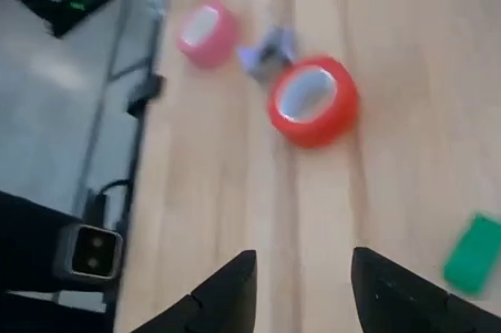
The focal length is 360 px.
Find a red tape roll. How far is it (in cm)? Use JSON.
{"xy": [315, 101], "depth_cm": 25.0}
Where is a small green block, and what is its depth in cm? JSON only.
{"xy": [480, 247], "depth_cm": 16.7}
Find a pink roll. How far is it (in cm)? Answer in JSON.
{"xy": [208, 29], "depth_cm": 34.2}
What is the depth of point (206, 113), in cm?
34.1
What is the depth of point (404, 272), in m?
0.086
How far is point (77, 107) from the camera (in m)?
2.482
